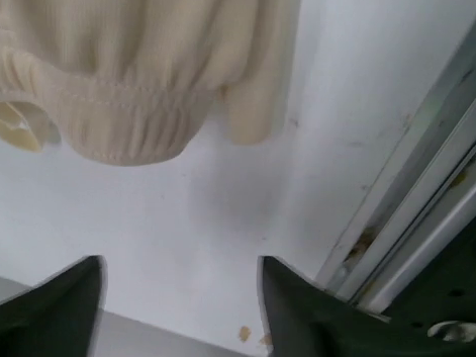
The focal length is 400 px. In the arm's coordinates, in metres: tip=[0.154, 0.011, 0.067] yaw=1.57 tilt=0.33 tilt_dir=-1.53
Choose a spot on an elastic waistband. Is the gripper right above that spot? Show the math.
Elastic waistband: at (110, 124)
Where the gripper would land: (220, 165)
Gap right in the image ≈ -0.023 m
Gap up in the image ≈ 0.053 m
Image right, in the arm's axes = (cos(yaw), sin(yaw)) = (cos(1.57), sin(1.57)) = (0.001, 1.000)
Image up, in the arm's axes = (-sin(yaw), cos(yaw)) = (-1.000, 0.001)
Move = gap right · image right + gap up · image up = -0.023 · (0.001, 1.000) + 0.053 · (-1.000, 0.001) = (-0.053, -0.023) m
Goal = tip + move = (0.154, 0.011) + (-0.053, -0.023) = (0.101, -0.012) m
Length of the move = √((-0.053)² + (-0.023)²) = 0.058 m
Lined up (within 0.02 m)? 0.058 ≥ 0.02, so no
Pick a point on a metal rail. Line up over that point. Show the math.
Metal rail: at (434, 195)
Where the gripper would land: (220, 165)
Gap right in the image ≈ 0.090 m
Gap up in the image ≈ 0.008 m, after correcting for the viewing angle (in raw pixels, the point is below the landing spot)
Image right, in the arm's axes = (cos(yaw), sin(yaw)) = (cos(1.57), sin(1.57)) = (0.001, 1.000)
Image up, in the arm's axes = (-sin(yaw), cos(yaw)) = (-1.000, 0.001)
Move = gap right · image right + gap up · image up = 0.090 · (0.001, 1.000) + 0.008 · (-1.000, 0.001) = (-0.008, 0.090) m
Goal = tip + move = (0.154, 0.011) + (-0.008, 0.090) = (0.146, 0.101) m
Length of the move = √((-0.008)² + 0.090²) = 0.090 m
Lined up to begin with (within 0.02 m)? 0.090 ≥ 0.02, so no
